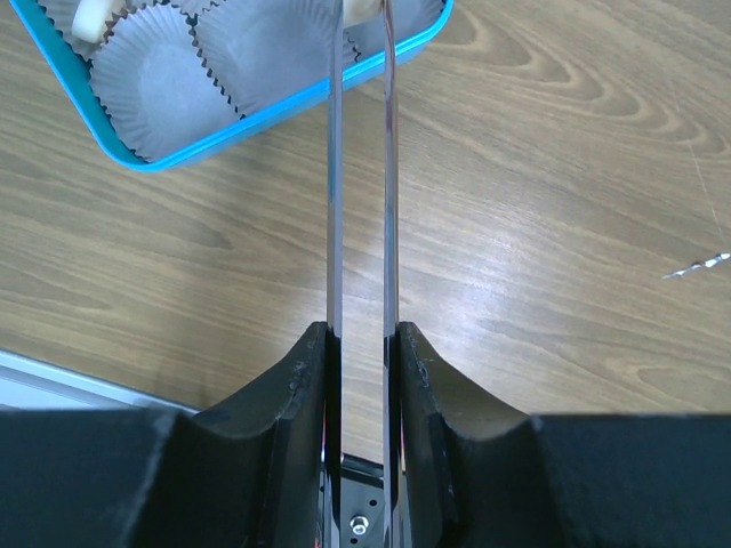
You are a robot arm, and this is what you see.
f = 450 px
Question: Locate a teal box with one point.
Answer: (173, 159)

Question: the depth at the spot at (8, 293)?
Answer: around 28.9 centimeters

